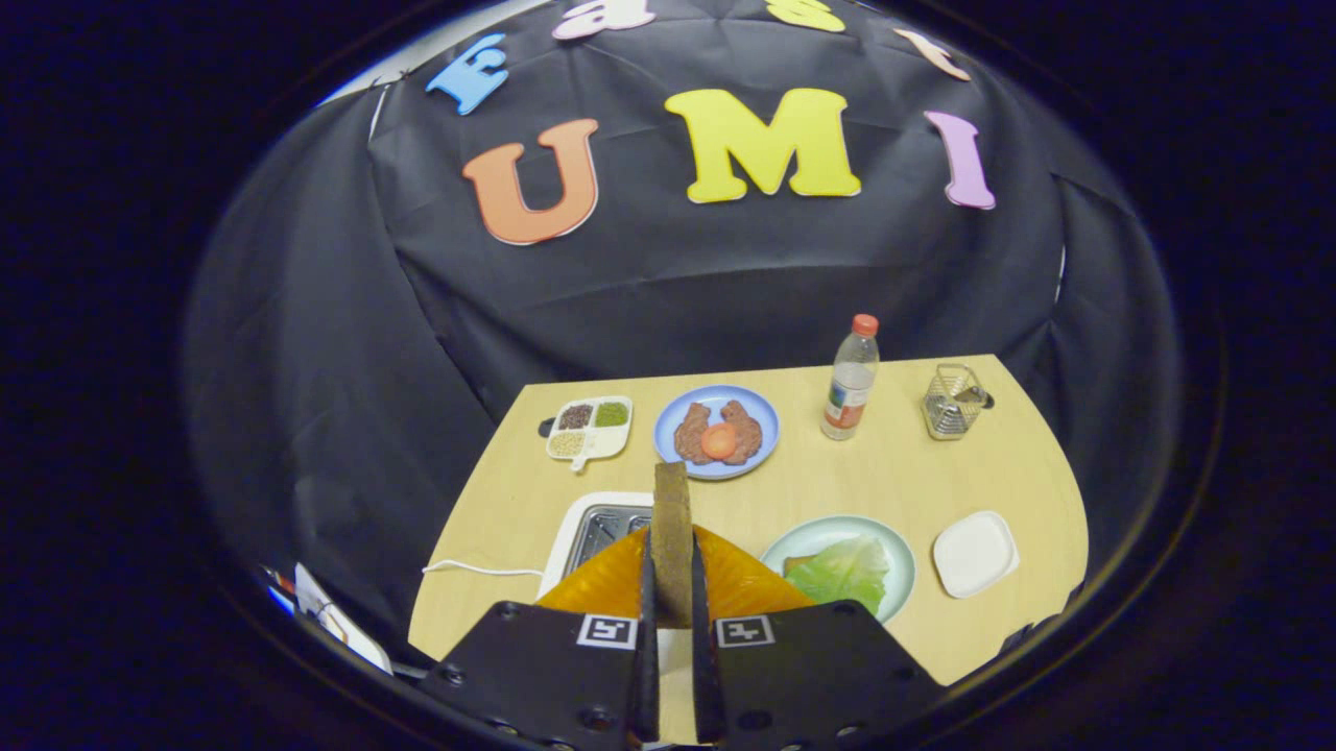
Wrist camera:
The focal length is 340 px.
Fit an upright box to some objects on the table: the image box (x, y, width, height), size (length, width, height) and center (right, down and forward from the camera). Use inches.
- white divided seasoning tray: [546, 395, 87, 78], [6.7, 5.8, 1.0], [-5.5, 4.6, 23.3] in

